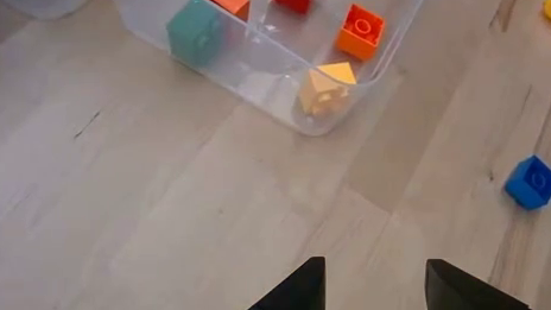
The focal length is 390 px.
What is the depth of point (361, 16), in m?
0.311
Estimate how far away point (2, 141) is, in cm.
23.2
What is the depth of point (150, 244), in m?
0.241
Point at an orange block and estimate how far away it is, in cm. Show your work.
Location: (360, 33)
Endpoints: (343, 25), (379, 41)
Apparent size = √((379 - 343)² + (41 - 25)²) = 39 px
Real size ≈ 3.3 cm
Depth = focal length × real size / apparent size = 390 × 3.3 / 39 = 33.0 cm
